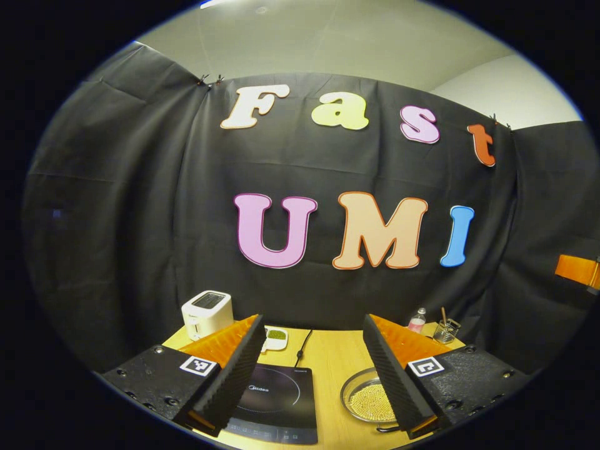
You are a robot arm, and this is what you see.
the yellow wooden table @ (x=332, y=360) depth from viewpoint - 50.4 cm
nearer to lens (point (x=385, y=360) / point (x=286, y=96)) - Point (x=385, y=360)
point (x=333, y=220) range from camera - 68.5 cm
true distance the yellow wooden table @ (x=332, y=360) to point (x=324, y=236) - 49.2 cm
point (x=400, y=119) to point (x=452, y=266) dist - 72.8 cm
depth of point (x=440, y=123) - 58.1 cm
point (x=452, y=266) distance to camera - 63.3 cm
